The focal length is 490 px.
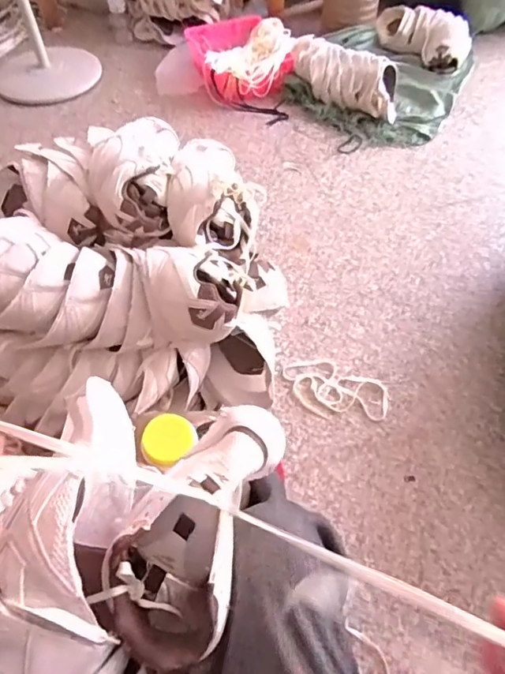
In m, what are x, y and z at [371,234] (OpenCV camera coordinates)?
(0.309, -0.268, 1.264)

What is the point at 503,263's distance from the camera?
1201mm

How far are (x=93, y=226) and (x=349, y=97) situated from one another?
1116mm

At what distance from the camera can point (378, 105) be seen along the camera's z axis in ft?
4.90

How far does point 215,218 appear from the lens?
2.241 feet

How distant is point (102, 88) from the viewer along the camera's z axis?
5.272ft

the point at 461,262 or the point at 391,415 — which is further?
the point at 461,262

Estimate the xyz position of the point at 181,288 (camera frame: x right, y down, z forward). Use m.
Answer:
(-0.088, -0.060, 0.598)

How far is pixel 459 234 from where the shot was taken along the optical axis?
126.3 centimetres

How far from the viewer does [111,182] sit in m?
0.67

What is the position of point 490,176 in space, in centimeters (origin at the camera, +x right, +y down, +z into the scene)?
(68.3, -46.1, 139.4)

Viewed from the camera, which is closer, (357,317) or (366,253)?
(357,317)

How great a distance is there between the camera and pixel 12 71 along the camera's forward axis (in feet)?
5.24

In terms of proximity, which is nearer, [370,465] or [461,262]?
[370,465]

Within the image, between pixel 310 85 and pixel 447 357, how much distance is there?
1003mm

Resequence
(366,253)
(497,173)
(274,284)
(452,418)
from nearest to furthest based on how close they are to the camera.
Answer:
(274,284)
(452,418)
(366,253)
(497,173)

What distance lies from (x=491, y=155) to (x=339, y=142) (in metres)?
0.46

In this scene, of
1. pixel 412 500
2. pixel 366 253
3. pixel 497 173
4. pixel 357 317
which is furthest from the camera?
pixel 497 173

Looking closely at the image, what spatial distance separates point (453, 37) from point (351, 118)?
1.649 feet

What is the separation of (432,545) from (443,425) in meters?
0.23

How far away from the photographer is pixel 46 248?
24.77 inches

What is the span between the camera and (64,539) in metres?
0.35

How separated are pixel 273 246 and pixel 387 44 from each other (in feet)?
3.48
